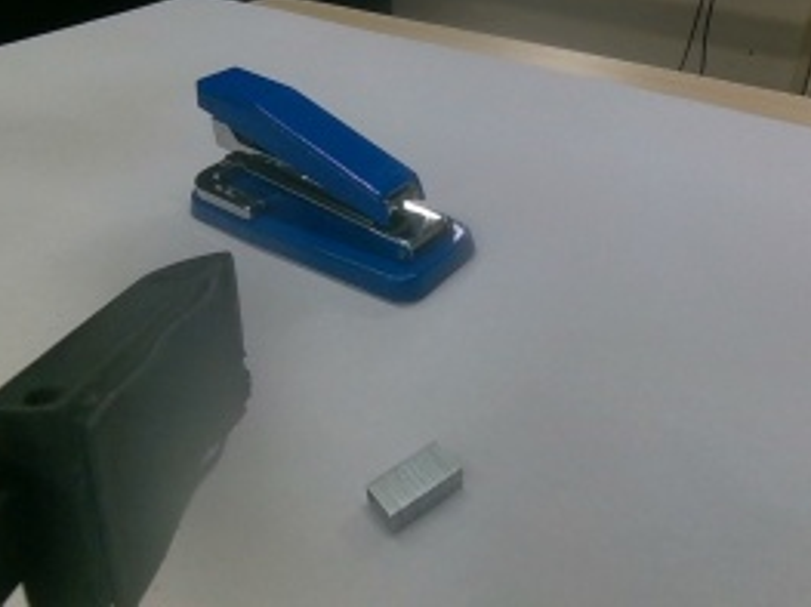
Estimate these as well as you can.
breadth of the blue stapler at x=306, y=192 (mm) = 58
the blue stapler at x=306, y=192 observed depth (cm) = 27.9
